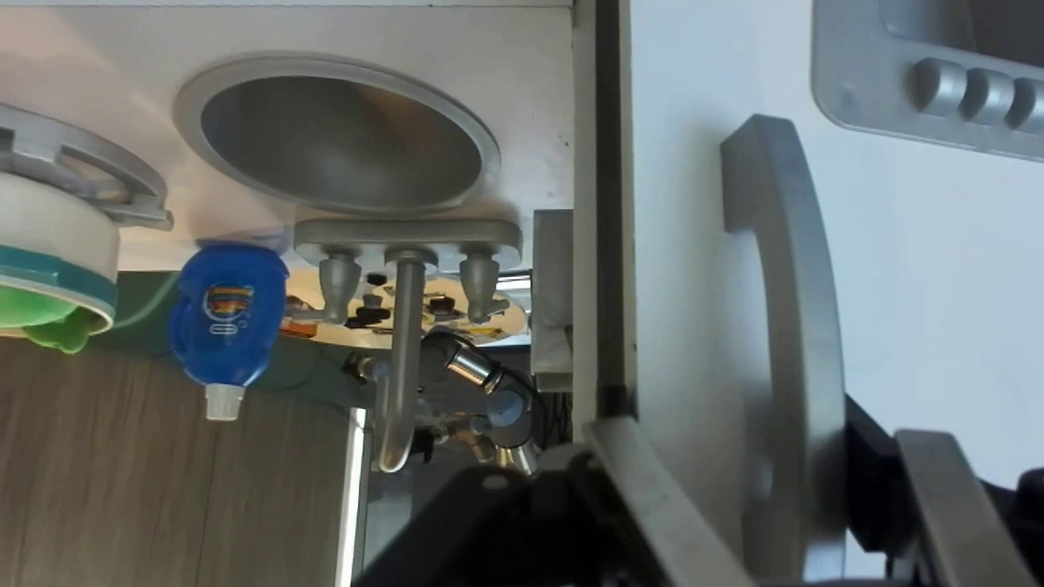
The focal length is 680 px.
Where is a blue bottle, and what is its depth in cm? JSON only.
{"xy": [226, 320], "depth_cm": 48.3}
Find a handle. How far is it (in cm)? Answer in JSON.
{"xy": [793, 525], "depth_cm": 13.8}
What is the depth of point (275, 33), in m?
0.280
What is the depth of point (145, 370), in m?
2.610
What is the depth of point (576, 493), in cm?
11.6
